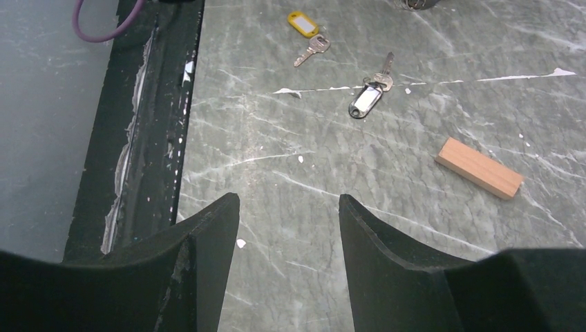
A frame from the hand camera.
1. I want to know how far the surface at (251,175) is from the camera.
Maybe 325 mm.
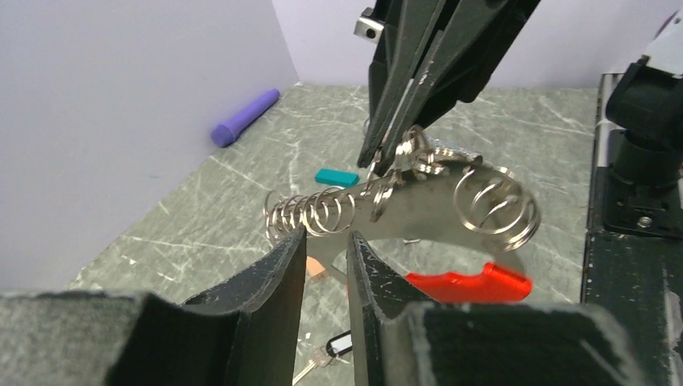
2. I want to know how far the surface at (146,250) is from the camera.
Maybe 587 mm.
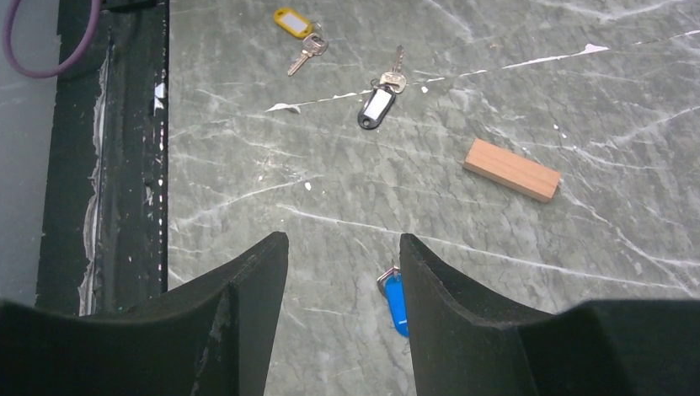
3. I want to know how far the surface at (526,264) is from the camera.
Maybe 293 mm.
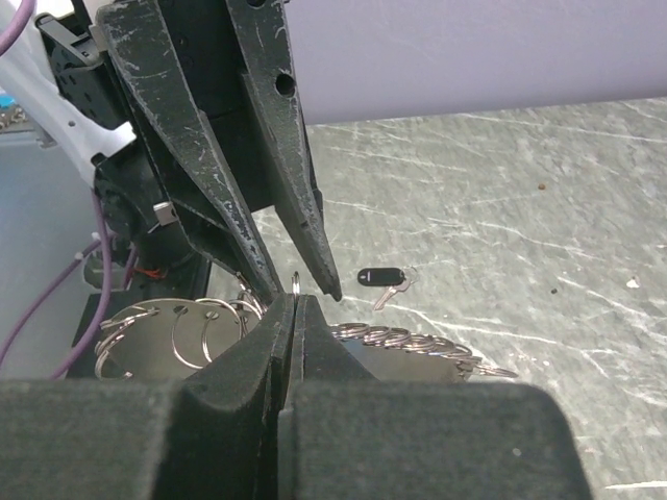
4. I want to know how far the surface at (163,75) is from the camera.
Maybe 156 mm.
